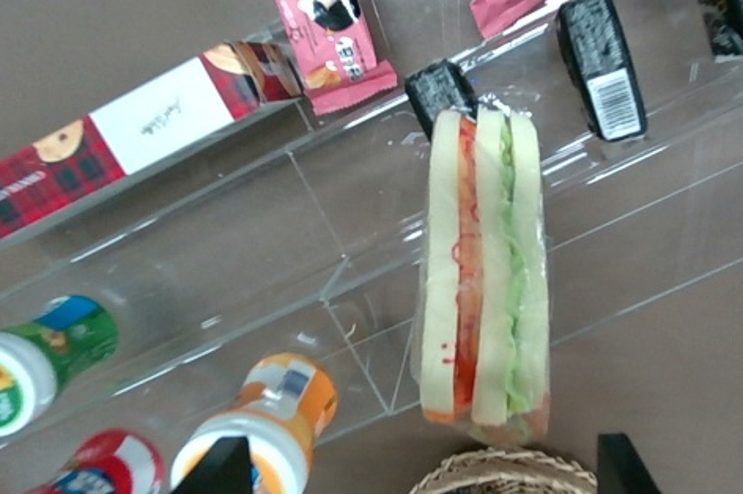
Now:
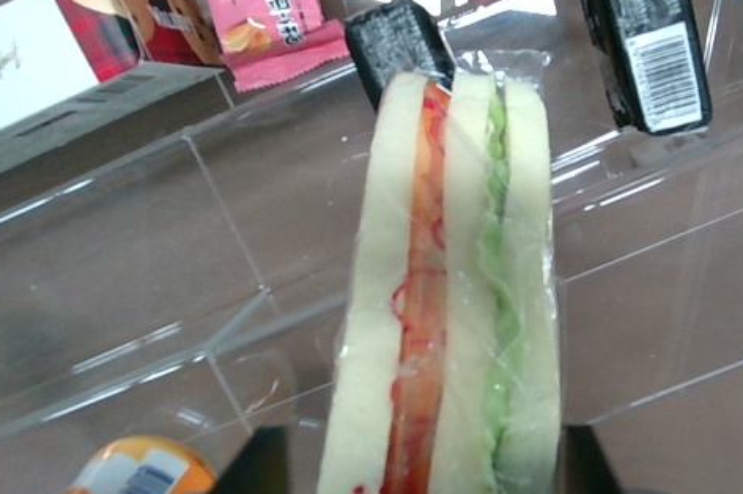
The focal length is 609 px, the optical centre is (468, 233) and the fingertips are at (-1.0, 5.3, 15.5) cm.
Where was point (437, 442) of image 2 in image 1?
[482, 323]
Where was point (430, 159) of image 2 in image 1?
[467, 168]
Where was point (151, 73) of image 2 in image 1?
[263, 109]
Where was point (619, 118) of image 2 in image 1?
[590, 127]
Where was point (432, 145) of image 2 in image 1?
[467, 159]
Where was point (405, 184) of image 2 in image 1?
[453, 185]
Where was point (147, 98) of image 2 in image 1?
[251, 121]
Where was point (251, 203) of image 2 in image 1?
[327, 195]
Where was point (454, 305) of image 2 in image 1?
[486, 253]
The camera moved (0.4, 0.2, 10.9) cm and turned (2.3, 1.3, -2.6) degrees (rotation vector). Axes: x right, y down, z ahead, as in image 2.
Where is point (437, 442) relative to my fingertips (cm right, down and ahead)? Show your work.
In image 1: (482, 323)
Lens distortion: small
Without the rotation = (482, 323) rotated by (-2.3, -1.3, 2.6) degrees = (464, 348)
Disparity in y = 348 − 442 = -94 px
Pixels from centre = 348 − 233 = 115 px
Depth = (focal length × move down − pixels from centre × move ahead) ÷ disparity = (609 × 0.2 − 115 × 10.9) ÷ (-94) = (121.8 − 1253.5) ÷ (-94) = -1131.7 ÷ (-94) = 12.0 cm
Right of the camera = (x − centre x) × depth ÷ focal length = (437 − 468) × 12.0 ÷ 609 = -0.6 cm
Down from the camera = (y − centre y) × depth ÷ focal length = (442 − 233) × 12.0 ÷ 609 = 4.1 cm
From the fingertips = (right, down, depth) − fingertips = (-0.6, 4.1, 12.0) − (-1.0, 5.3, 15.5) = (0.4, -1.2, -3.5) cm
Between the fingers? maybe
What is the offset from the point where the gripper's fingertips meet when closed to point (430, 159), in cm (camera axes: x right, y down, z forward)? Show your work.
In image 1: (467, 168)
Lens distortion: small
Without the rotation = (467, 168) rotated by (-2.3, -1.3, 2.6) degrees = (456, 192)
Disparity in y = 192 − 159 = 33 px
Pixels from centre = 192 − 233 = -41 px
Depth = (focal length × move down − pixels from centre × move ahead) ÷ disparity = (609 × 0.2 − (-41) × 10.9) ÷ 33 = (121.8 − (-446.9)) ÷ 33 = 568.7 ÷ 33 = 17.2 cm
Right of the camera = (x − centre x) × depth ÷ focal length = (430 − 468) × 17.2 ÷ 609 = -1.1 cm
Down from the camera = (y − centre y) × depth ÷ focal length = (159 − 233) × 17.2 ÷ 609 = -2.1 cm
From the fingertips = (right, down, depth) − fingertips = (-1.1, -2.1, 17.2) − (-1.0, 5.3, 15.5) = (-0.1, -7.4, 1.7) cm
Between the fingers? no
